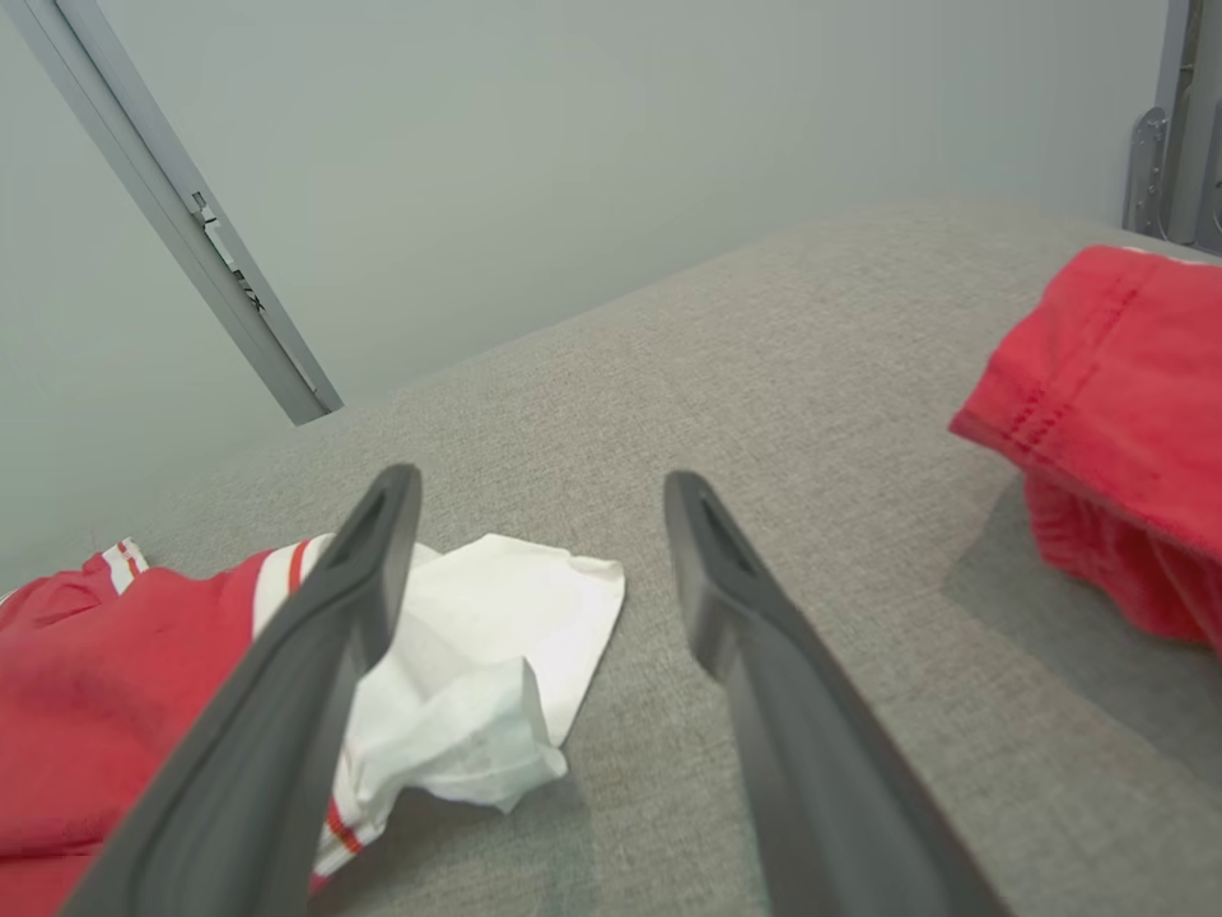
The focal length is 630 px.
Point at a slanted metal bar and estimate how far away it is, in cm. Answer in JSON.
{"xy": [169, 215], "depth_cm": 60.0}
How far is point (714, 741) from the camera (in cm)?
15.9
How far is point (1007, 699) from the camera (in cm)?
14.5
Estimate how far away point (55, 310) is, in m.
0.624
